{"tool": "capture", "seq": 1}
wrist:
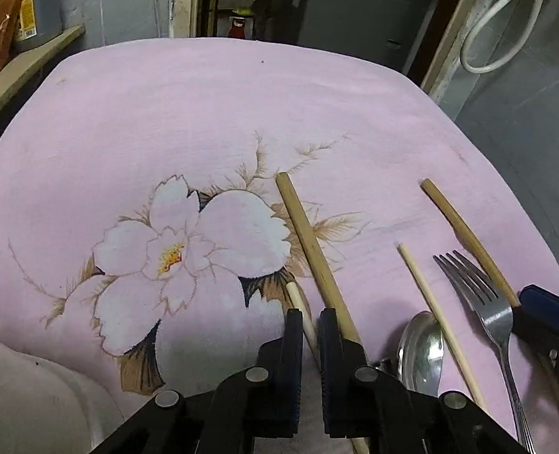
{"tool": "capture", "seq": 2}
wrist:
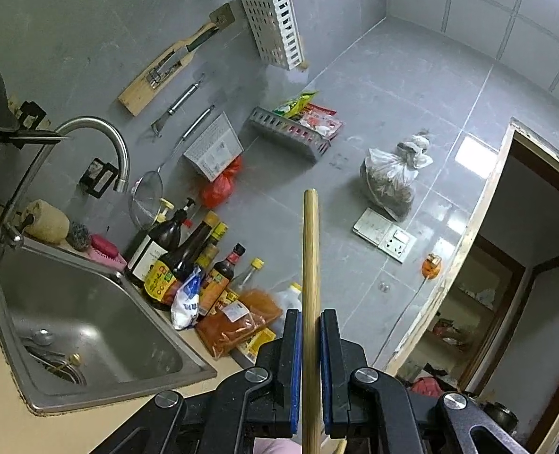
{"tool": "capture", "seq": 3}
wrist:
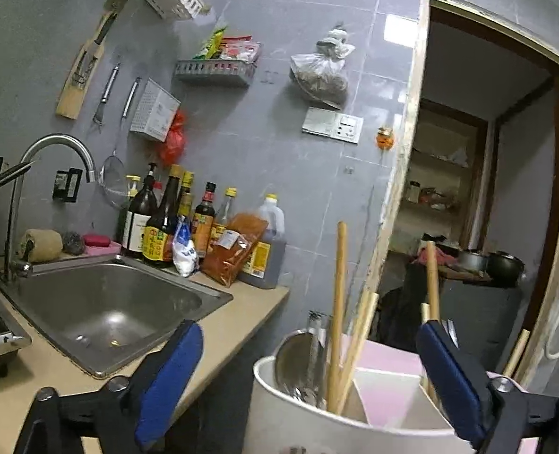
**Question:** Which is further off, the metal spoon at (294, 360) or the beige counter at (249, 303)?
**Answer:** The beige counter

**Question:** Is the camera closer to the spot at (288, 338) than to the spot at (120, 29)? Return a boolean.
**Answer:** True

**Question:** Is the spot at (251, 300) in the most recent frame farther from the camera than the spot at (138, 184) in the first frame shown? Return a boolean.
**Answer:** True

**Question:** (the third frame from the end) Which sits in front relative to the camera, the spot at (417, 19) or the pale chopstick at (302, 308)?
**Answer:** The pale chopstick at (302, 308)

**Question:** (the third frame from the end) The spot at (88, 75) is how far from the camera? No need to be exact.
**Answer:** 9 inches

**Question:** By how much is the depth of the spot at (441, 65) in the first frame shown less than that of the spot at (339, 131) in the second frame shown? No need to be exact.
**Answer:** 11 inches

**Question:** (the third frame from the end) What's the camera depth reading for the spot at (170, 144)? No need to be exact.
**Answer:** 7 inches

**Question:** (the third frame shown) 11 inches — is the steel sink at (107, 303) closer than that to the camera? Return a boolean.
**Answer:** False

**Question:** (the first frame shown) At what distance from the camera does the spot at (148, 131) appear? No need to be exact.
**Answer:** 7 inches

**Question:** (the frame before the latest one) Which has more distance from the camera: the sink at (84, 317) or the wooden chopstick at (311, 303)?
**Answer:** The sink

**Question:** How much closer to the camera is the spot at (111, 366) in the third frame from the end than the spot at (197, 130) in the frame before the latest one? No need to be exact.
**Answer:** 26 inches

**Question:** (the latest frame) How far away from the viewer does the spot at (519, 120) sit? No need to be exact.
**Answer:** 52 inches

